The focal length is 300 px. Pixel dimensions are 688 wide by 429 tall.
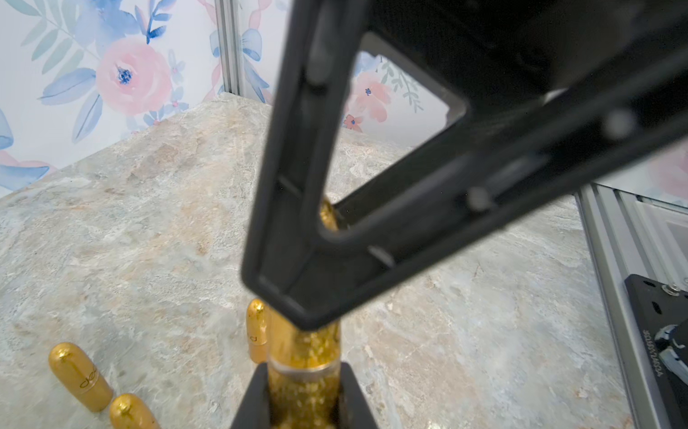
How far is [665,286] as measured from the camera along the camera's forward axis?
396mm

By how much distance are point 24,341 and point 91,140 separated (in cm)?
33.4

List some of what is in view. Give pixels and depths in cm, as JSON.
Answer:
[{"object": "glittery gold lipstick", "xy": [302, 415], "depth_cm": 7.3}]

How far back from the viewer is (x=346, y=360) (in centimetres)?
28.2

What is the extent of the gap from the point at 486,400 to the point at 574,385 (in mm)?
86

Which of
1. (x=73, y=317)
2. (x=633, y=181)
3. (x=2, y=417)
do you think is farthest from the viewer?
(x=633, y=181)

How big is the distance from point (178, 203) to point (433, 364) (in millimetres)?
349

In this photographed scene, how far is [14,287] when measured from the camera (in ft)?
0.90

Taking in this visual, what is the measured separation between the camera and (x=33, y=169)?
15.33 inches

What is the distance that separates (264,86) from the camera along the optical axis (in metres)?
0.68

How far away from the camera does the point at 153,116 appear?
1.773 ft

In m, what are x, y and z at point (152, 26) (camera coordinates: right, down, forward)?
(-0.338, -0.311, 0.484)

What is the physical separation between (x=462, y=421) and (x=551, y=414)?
7.7cm

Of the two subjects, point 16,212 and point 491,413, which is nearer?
point 491,413

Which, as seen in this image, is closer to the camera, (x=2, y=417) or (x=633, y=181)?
(x=2, y=417)

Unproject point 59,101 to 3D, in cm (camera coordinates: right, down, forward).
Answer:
(-42.1, -15.7, 39.3)

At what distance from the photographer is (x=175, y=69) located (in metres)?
0.55

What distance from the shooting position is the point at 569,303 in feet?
1.22
